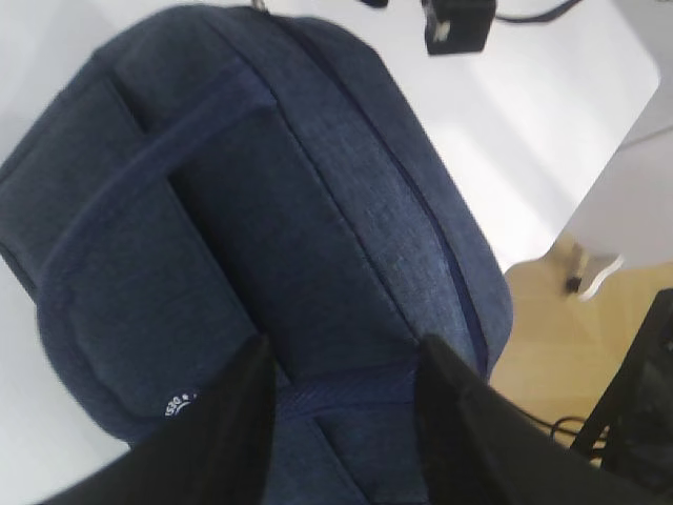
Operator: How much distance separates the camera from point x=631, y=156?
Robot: Around 114.7cm.
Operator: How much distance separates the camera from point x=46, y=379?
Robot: Around 30.0cm.
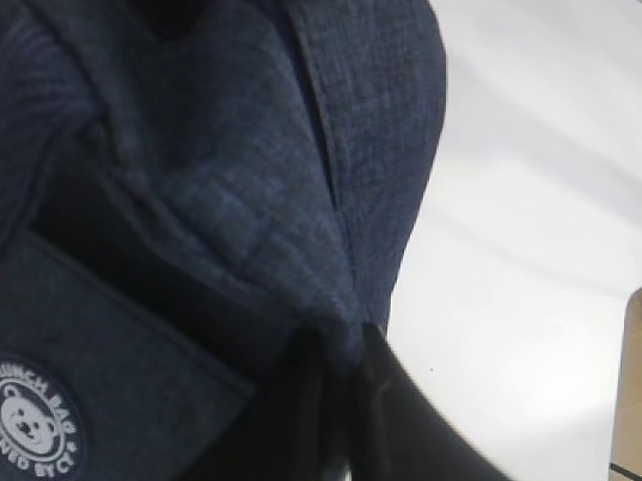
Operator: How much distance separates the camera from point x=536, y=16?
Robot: Around 51.0cm.
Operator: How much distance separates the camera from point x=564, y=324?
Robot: Around 35.0cm.
